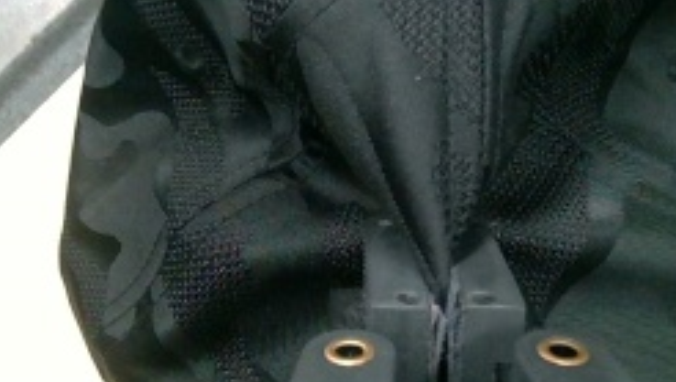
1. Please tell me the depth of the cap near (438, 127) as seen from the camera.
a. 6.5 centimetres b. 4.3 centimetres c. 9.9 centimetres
c.
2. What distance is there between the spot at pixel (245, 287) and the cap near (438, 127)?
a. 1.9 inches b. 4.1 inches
a.
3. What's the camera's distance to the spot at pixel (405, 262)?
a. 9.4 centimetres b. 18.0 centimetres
a.
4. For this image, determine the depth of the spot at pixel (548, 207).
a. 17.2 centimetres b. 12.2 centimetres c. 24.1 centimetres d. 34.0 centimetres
b.
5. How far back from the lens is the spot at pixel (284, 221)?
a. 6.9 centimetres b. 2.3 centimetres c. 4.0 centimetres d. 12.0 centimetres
d.
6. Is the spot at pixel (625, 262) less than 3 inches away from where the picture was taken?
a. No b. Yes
a.
